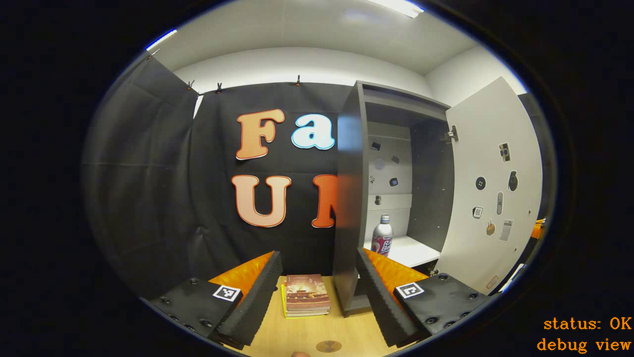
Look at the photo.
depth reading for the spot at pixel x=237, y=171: 32.8 inches
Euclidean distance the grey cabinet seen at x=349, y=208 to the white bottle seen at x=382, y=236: 5.8 inches
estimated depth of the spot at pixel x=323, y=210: 33.1 inches
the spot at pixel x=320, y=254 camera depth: 32.9 inches
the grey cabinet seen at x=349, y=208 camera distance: 19.2 inches
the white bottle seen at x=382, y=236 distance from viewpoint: 16.4 inches
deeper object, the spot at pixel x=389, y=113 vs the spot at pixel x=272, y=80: the spot at pixel x=272, y=80
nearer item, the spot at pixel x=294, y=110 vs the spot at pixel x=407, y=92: the spot at pixel x=407, y=92
